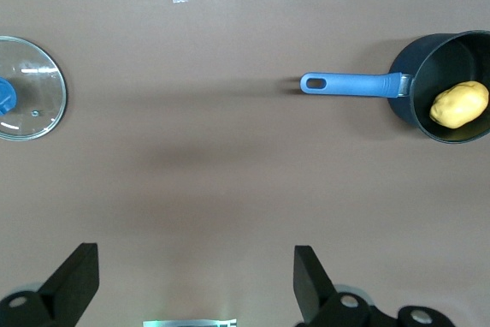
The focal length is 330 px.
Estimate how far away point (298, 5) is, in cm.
52.6
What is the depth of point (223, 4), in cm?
52.2
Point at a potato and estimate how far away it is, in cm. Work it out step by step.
Position in the image: (464, 102)
Endpoints: (450, 88), (469, 121)
Span in the image = √((469 - 450)² + (121 - 88)²) = 38 px
Actual span ≈ 5.9 cm
Depth = focal length · actual span / span in the image = 330 · 5.9 / 38 = 51.2 cm
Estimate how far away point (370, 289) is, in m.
0.691
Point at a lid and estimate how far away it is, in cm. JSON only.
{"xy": [9, 83], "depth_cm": 50.5}
